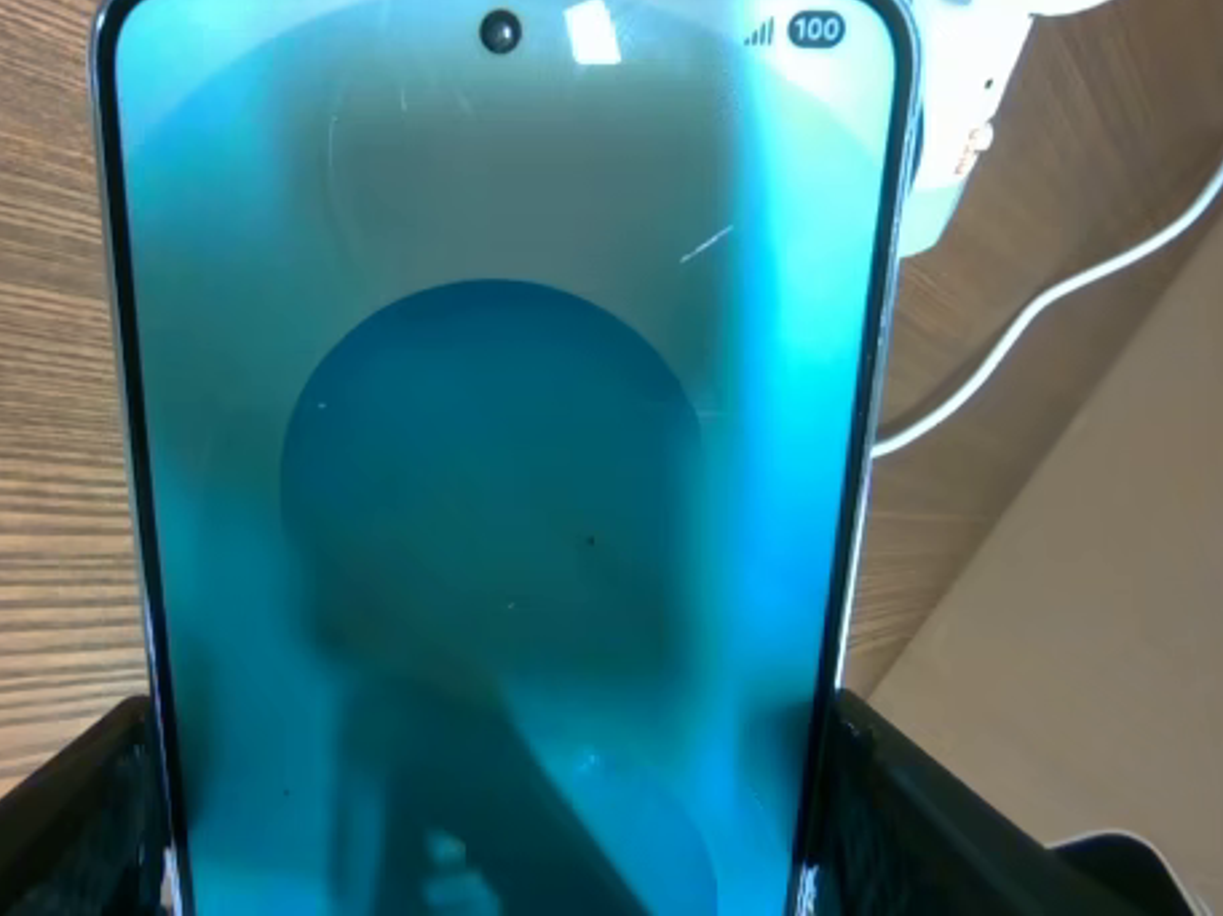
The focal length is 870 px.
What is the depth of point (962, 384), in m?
0.544
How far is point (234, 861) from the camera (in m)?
0.089
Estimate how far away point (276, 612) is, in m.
0.082
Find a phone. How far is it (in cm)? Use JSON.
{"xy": [501, 188], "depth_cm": 7.3}
